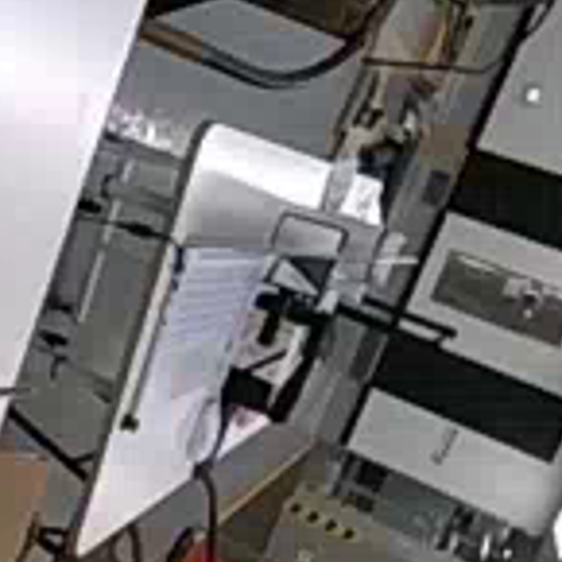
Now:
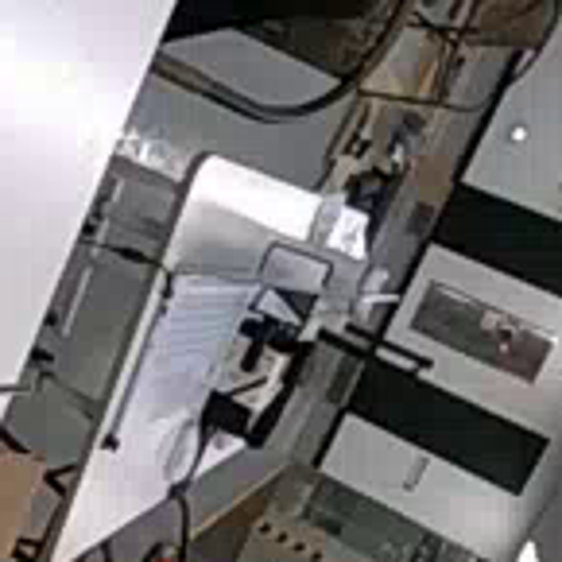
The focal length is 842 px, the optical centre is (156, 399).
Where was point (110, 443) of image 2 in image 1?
[129, 424]
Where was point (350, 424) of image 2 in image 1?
[376, 399]
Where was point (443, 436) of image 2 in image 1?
[471, 406]
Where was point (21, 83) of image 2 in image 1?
[3, 39]
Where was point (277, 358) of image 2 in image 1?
[295, 330]
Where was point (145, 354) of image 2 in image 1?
[160, 331]
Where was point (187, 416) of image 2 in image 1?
[207, 394]
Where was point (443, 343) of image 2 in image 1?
[466, 311]
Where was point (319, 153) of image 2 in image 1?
[329, 124]
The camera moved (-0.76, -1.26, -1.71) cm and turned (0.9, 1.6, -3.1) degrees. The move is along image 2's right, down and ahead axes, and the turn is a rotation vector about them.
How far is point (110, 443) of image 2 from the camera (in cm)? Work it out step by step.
In image 1: (129, 424)
Lens distortion: small
Corrected for the turn = (129, 424) rotated by (-0.9, -1.6, 3.1) degrees = (104, 435)
Shift in y = 435 − 443 = -8 px, too small to triangulate
Depth ≈ 110.1 cm
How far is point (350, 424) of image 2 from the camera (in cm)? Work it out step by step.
In image 1: (376, 399)
Lens distortion: small
Corrected for the turn = (376, 399) rotated by (-0.9, -1.6, 3.1) degrees = (350, 423)
Shift in y = 423 − 424 = -1 px, too small to triangulate
Depth ≈ 959.5 cm
